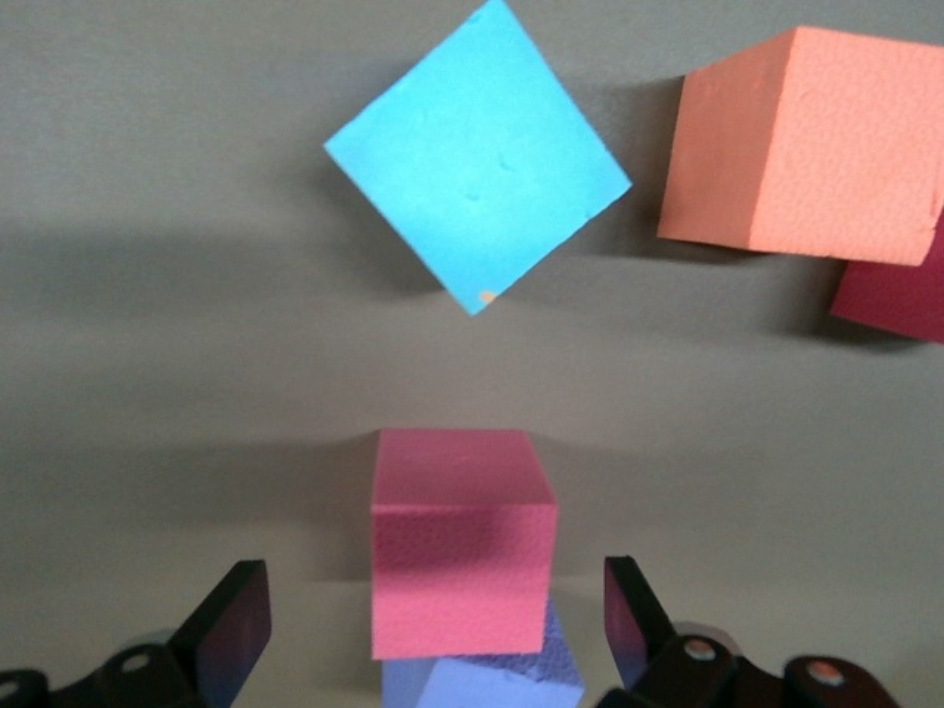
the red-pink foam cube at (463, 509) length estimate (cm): 8.1
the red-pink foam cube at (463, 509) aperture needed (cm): 5.7
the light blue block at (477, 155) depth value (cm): 15.1
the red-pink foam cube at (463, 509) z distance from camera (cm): 17.7
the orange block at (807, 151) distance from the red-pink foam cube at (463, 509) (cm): 14.4
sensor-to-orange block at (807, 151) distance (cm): 15.8
